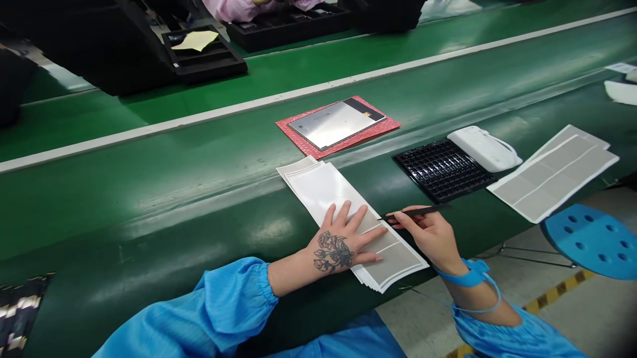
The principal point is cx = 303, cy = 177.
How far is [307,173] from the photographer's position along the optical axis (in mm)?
325

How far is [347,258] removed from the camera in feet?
0.769

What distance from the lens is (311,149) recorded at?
0.377 m

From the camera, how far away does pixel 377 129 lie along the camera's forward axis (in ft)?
1.323

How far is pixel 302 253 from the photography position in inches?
9.50

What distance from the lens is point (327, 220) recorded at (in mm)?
287

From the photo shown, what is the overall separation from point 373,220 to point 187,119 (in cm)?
58.1

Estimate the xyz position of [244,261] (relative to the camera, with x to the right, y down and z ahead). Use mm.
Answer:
(-94, 176, 245)

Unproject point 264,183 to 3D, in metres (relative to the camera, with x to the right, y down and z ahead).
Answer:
(-0.086, 0.017, 0.342)

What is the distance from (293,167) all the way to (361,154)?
0.166 m

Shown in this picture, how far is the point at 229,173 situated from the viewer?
14.30 inches

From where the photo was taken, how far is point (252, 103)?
45.7cm

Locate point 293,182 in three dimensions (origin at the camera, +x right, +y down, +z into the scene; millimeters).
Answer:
(-19, 12, 316)

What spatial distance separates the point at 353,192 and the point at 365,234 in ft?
0.337

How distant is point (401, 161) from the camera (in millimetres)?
349

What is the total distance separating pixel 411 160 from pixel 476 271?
0.266 m

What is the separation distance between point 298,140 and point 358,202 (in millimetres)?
241
